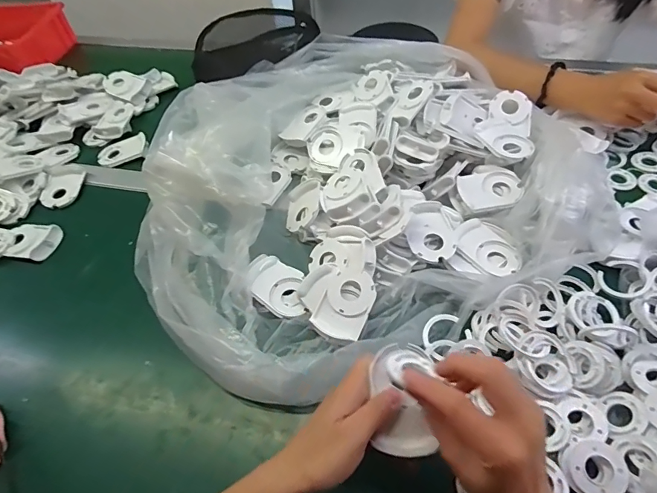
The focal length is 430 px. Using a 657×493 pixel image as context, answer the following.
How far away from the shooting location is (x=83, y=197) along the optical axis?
2.166 feet

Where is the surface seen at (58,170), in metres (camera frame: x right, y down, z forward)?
(-0.437, -0.124, 0.689)

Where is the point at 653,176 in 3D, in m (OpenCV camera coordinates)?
(0.458, -0.099, 0.601)

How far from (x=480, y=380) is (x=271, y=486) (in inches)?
6.46

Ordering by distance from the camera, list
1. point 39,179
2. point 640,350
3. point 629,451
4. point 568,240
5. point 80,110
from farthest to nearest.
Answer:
point 80,110 > point 39,179 > point 568,240 > point 640,350 > point 629,451

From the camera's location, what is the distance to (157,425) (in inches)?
16.69

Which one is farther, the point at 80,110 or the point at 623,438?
the point at 80,110

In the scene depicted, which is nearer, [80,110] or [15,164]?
[15,164]

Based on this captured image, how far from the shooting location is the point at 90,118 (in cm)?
75.8

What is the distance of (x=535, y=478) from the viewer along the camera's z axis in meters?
0.28

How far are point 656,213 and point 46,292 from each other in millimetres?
747

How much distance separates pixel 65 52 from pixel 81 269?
716mm

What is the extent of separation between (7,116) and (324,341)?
0.72 m

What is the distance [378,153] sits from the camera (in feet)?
1.88

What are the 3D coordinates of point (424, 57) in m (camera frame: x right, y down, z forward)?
(0.164, -0.324, 0.729)

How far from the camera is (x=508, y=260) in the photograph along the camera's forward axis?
511 mm

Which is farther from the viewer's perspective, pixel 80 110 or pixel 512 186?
pixel 80 110

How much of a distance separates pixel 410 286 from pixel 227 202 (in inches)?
9.56

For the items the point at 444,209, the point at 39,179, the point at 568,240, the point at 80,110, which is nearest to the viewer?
the point at 568,240

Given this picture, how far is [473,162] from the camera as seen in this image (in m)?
0.60

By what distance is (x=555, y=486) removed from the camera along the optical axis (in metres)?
0.36

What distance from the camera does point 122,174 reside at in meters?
0.71

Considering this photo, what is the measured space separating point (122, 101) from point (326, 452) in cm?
73.9
